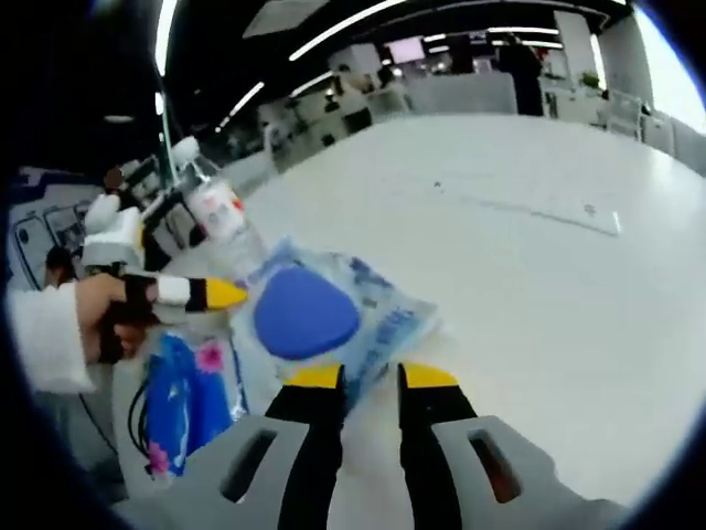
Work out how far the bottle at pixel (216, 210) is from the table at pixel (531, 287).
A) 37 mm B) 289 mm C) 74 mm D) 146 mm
B

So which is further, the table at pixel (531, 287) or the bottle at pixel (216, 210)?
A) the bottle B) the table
A

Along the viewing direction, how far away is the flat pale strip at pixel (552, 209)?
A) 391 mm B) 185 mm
B

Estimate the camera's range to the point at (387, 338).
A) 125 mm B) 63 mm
A

